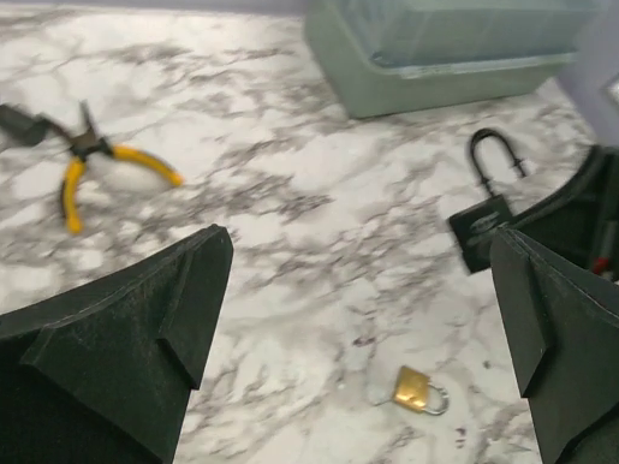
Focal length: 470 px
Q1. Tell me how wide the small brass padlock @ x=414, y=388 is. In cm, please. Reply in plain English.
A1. The small brass padlock @ x=414, y=388 is approximately 3.4 cm in width.

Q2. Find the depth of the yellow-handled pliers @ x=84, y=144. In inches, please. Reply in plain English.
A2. Measured from the camera, the yellow-handled pliers @ x=84, y=144 is 18.9 in away.

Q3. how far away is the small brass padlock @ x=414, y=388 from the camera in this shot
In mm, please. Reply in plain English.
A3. The small brass padlock @ x=414, y=388 appears at a camera distance of 468 mm.

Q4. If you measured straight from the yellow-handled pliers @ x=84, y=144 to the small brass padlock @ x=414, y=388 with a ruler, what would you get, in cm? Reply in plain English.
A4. Measured point to point, the yellow-handled pliers @ x=84, y=144 and the small brass padlock @ x=414, y=388 are 41.7 cm apart.

